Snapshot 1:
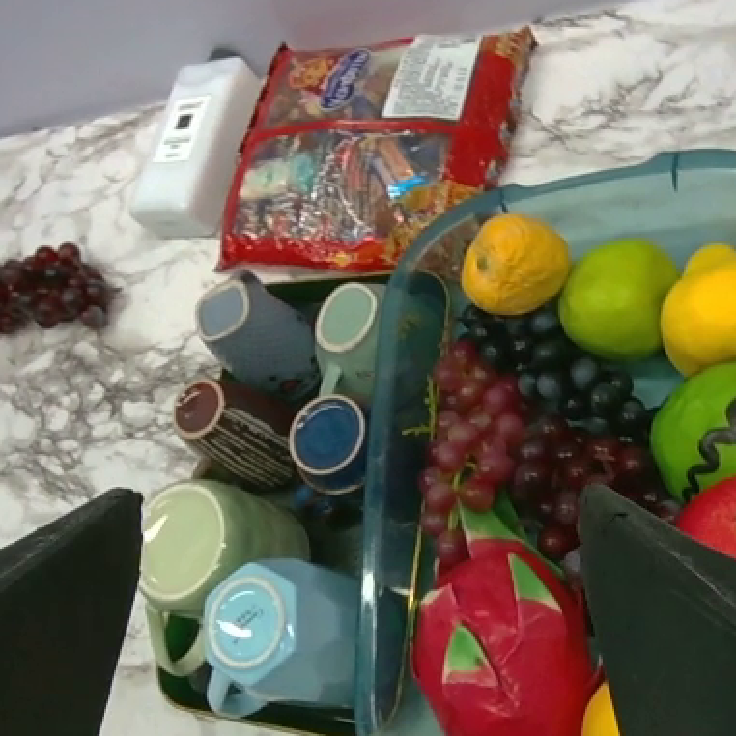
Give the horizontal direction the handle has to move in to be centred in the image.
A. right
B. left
A.
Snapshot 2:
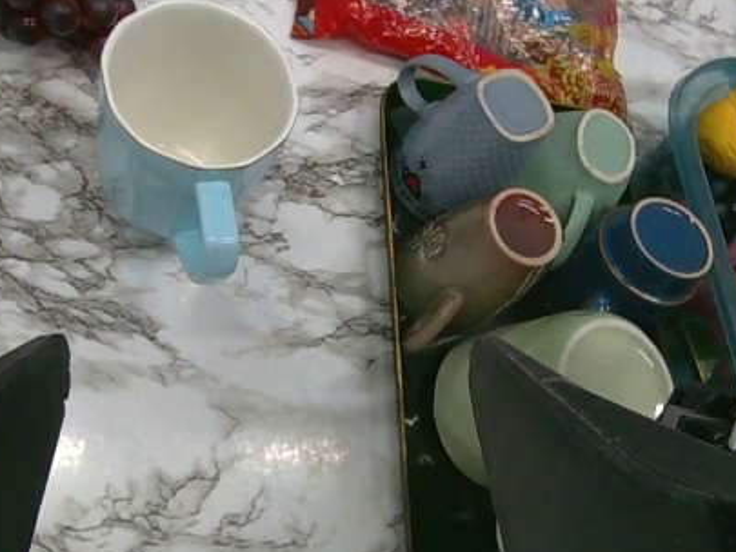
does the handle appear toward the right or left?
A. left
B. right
A.
